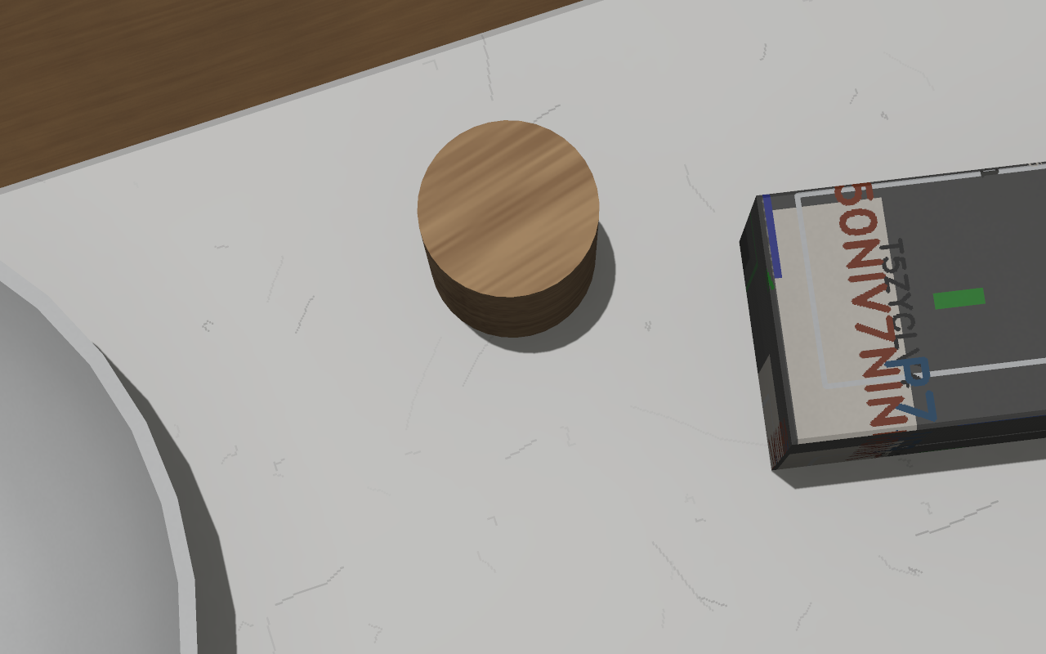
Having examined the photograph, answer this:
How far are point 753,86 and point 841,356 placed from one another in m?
0.07

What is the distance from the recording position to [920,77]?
1.373 feet

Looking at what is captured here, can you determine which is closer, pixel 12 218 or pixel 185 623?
pixel 185 623

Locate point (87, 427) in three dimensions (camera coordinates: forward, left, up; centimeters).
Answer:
(38.3, 8.0, -1.9)

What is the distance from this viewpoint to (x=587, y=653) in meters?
0.40

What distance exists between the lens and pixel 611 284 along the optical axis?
41.1cm

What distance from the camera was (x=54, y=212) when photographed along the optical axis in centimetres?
41.6

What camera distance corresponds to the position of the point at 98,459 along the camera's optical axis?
1.259 feet

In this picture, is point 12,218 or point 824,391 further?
point 12,218

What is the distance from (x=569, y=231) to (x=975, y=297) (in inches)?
2.88

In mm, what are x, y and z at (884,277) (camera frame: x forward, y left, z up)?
(372, -65, 9)

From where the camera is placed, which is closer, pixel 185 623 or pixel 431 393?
pixel 185 623

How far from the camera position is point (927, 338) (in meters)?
0.37

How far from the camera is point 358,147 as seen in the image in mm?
417

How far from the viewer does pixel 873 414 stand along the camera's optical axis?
36.8cm

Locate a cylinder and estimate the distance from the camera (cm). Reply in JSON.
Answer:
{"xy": [510, 227], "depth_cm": 37.4}

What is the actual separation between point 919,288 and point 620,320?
0.06m

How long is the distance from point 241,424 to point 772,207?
11.2 centimetres
